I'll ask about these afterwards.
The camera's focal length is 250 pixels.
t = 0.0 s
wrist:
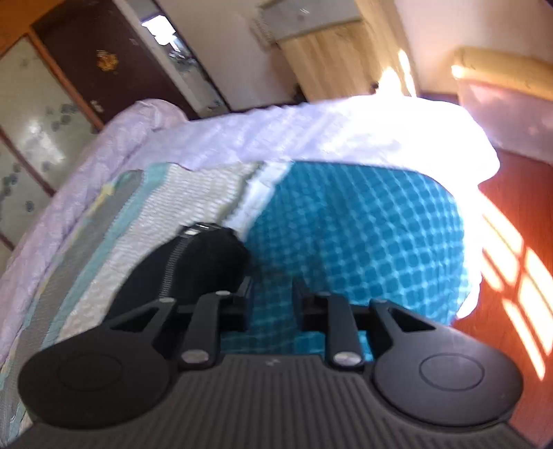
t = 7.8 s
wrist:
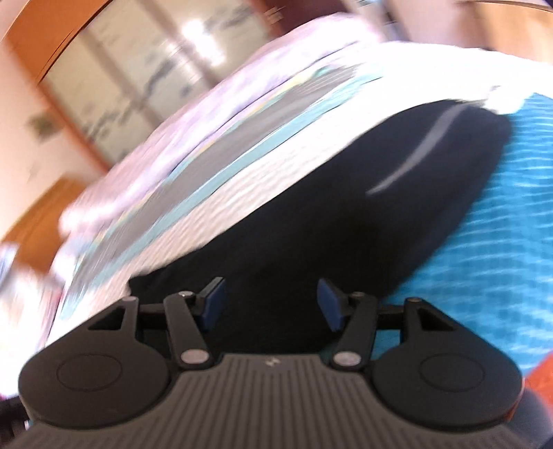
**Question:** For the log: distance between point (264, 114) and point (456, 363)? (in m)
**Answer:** Somewhere around 0.769 m.

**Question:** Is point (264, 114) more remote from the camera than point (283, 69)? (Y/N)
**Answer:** N.

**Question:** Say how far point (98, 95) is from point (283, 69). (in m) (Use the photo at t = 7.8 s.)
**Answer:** The distance is about 2.074 m.

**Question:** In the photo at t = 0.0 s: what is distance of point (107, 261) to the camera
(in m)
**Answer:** The depth is 0.457 m.

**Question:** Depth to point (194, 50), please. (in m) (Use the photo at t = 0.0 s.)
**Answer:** Roughly 1.683 m from the viewpoint.

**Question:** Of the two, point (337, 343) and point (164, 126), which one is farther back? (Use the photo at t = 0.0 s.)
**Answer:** Point (164, 126), it's more distant.

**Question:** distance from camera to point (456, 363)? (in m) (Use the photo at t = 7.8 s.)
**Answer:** Around 0.045 m.

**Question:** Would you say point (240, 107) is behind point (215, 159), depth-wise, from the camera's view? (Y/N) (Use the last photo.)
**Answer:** Y.

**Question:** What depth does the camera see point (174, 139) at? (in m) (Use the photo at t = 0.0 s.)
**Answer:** It's about 0.693 m away.

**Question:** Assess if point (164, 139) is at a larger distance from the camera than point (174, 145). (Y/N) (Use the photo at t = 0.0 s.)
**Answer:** Y.

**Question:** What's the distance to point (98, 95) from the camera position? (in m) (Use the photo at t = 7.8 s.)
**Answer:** Close to 1.869 m.

